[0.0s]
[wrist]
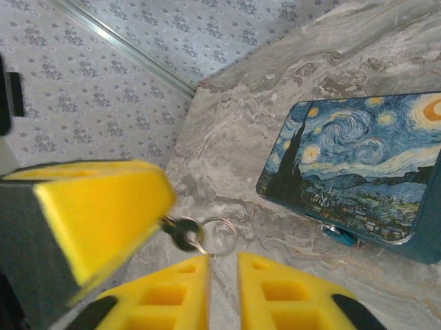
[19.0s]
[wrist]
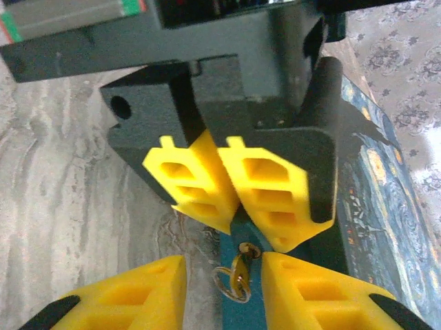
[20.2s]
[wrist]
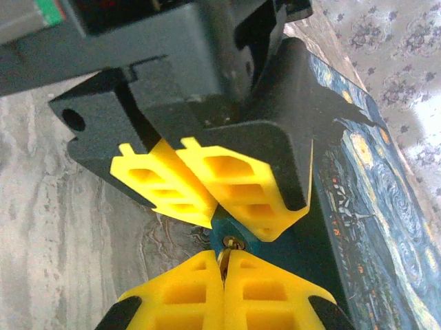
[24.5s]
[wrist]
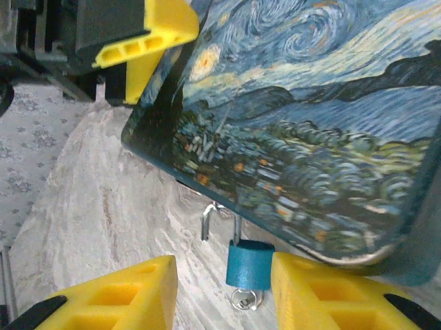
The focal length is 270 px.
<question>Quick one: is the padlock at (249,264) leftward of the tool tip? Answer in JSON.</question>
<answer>{"estimate": false}</answer>
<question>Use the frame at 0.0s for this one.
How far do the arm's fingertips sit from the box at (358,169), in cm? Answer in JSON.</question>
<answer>{"estimate_cm": 18.8}</answer>
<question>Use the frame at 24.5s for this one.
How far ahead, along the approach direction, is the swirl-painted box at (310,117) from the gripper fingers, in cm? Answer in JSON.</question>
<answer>{"estimate_cm": 1.3}</answer>
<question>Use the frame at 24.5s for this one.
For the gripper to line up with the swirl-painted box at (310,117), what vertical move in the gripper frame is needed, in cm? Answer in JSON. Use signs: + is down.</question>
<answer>{"down_cm": -5.0}</answer>
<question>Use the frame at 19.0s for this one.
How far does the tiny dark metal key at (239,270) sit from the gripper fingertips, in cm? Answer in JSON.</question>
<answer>{"estimate_cm": 0.5}</answer>
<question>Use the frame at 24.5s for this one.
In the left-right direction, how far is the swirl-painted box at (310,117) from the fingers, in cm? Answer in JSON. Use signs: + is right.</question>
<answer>{"right_cm": 2.7}</answer>
